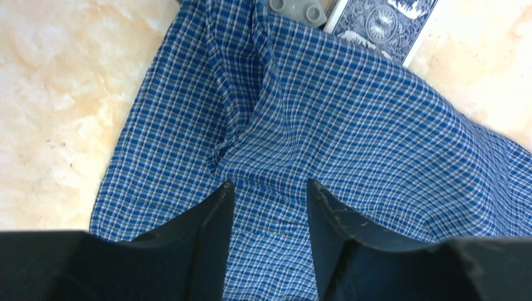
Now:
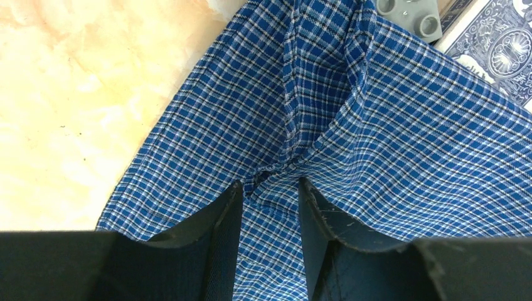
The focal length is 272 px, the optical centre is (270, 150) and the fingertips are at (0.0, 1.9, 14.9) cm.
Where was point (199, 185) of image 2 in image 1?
[169, 169]
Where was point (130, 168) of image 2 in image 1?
[110, 165]
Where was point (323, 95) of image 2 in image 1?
[248, 77]
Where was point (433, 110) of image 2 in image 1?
[331, 75]
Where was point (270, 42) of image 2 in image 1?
[200, 45]
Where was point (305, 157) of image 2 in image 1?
[249, 126]
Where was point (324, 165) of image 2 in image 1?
[268, 133]
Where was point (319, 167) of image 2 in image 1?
[264, 136]
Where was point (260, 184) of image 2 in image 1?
[221, 161]
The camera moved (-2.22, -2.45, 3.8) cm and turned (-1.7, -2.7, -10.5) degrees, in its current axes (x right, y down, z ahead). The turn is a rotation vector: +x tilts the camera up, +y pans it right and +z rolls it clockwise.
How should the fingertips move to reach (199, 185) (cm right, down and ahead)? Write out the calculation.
In image 1: (169, 169)
Lens distortion: small
Corrected for the turn = (169, 169) rotated by (1.7, 2.7, 10.5) degrees = (182, 143)
Parallax in y = 143 - 185 = -42 px
Pixels from centre = 143 - 150 = -7 px
Depth = (focal length * move down - pixels from centre * move ahead) / parallax = (272 * (-2.45) - (-7) * 3.8) / (-42) = (-666.4 - (-26.6)) / (-42) = -639.8 / (-42) = 15.2 cm
Right of the camera = (x - centre x) * depth / focal length = (199 - 270) * 15.2 / 272 = -4.0 cm
Down from the camera = (y - centre y) * depth / focal length = (185 - 150) * 15.2 / 272 = 2.0 cm
Offset = (right, down, depth) - fingertips = (-4.0, 2.0, 15.2) - (0.0, 1.9, 14.9) = (-4.0, 0.1, 0.3) cm
Between the fingers? maybe
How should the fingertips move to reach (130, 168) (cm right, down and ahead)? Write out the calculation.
In image 1: (110, 165)
Lens distortion: small
Corrected for the turn = (110, 165) rotated by (1.7, 2.7, 10.5) degrees = (127, 129)
Parallax in y = 129 - 168 = -39 px
Pixels from centre = 129 - 150 = -21 px
Depth = (focal length * move down - pixels from centre * move ahead) / parallax = (272 * (-2.45) - (-21) * 3.8) / (-39) = (-666.4 - (-79.8)) / (-39) = -586.6 / (-39) = 15.0 cm
Right of the camera = (x - centre x) * depth / focal length = (130 - 270) * 15.0 / 272 = -7.7 cm
Down from the camera = (y - centre y) * depth / focal length = (168 - 150) * 15.0 / 272 = 1.0 cm
Offset = (right, down, depth) - fingertips = (-7.7, 1.0, 15.0) - (0.0, 1.9, 14.9) = (-7.7, -0.9, 0.1) cm
Between the fingers? no
